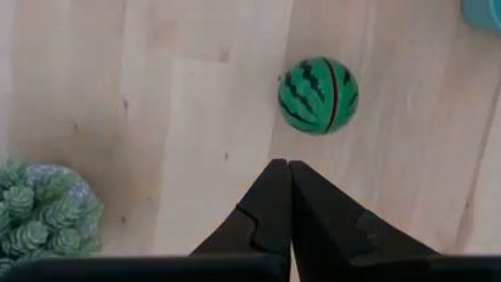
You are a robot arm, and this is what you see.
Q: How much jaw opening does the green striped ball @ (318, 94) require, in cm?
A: Just about 5.9 cm.
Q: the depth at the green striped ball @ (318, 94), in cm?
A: I'd say 27.9 cm.
